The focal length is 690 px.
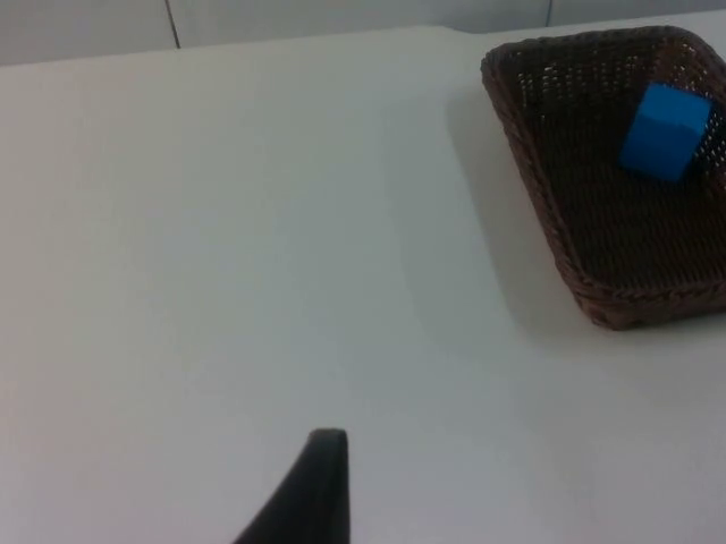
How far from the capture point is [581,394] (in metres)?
0.45

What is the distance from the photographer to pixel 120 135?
2.090 feet

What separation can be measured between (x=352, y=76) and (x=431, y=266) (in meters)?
0.26

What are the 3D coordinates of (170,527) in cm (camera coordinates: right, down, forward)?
(-11.3, 13.9, 40.2)

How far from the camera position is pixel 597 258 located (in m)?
0.51

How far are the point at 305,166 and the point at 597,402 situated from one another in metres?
0.31

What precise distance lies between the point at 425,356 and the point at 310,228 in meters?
0.15

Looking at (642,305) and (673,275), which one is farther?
(673,275)

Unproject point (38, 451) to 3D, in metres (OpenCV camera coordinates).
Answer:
(-0.204, 0.104, 0.434)

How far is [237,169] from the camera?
0.60 m

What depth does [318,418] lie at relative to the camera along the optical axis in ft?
1.46

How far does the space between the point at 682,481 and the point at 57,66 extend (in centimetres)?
67.2

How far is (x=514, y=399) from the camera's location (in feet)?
1.48

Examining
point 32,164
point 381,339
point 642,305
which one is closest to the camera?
point 642,305

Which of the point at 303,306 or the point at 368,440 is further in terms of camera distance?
the point at 303,306

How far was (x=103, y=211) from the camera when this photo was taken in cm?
57.3

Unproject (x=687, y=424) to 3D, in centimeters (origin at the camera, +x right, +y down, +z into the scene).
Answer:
(19.9, 8.7, 43.7)

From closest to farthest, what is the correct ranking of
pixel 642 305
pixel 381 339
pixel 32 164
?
pixel 642 305 < pixel 381 339 < pixel 32 164

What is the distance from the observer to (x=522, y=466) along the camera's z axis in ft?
1.38

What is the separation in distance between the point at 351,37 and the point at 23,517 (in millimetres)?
546

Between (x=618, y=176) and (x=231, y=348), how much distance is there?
1.106 ft

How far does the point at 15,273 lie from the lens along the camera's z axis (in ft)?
1.74

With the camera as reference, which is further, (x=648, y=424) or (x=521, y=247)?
(x=521, y=247)
